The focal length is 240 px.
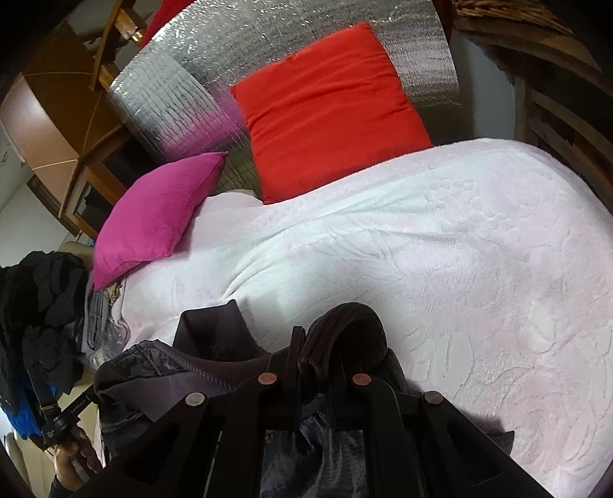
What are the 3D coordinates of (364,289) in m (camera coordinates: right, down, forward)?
(0.058, 0.021, 0.253)

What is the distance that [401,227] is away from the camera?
0.273m

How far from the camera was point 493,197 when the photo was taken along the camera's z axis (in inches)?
9.14

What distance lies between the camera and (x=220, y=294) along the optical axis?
377mm

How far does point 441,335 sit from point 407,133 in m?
0.369

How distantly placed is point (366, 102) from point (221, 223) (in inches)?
14.36

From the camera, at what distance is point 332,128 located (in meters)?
0.398

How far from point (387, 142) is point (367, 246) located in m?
0.240

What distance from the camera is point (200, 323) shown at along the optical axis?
300 mm

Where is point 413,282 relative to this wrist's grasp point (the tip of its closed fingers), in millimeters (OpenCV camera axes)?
(105, -23, 100)

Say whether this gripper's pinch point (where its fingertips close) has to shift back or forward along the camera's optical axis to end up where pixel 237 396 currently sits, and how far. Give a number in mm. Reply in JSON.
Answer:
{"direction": "back", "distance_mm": 61}

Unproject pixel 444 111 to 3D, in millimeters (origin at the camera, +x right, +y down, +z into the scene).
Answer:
(367, -434, 459)

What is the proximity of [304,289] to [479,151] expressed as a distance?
0.375m

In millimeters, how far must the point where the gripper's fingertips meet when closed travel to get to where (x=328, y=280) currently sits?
157

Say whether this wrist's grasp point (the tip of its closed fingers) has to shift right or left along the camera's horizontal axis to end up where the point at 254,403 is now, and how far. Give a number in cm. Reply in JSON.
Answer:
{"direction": "left", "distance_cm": 1.9}

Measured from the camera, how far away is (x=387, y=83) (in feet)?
1.118

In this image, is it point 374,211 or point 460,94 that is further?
point 460,94

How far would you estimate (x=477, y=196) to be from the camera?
9.65 inches

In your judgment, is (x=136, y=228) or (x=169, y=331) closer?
(x=136, y=228)

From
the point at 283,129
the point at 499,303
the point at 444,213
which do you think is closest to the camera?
the point at 499,303

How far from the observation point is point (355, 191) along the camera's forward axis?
355 millimetres

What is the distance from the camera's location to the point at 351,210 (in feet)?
1.079

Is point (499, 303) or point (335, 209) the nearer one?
point (499, 303)

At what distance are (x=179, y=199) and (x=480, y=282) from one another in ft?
1.612

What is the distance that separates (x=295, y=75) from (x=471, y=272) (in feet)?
1.692

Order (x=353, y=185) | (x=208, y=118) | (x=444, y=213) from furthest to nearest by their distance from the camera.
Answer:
(x=208, y=118), (x=353, y=185), (x=444, y=213)

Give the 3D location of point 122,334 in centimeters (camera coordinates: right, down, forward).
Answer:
(-53.4, 18.3, 49.6)
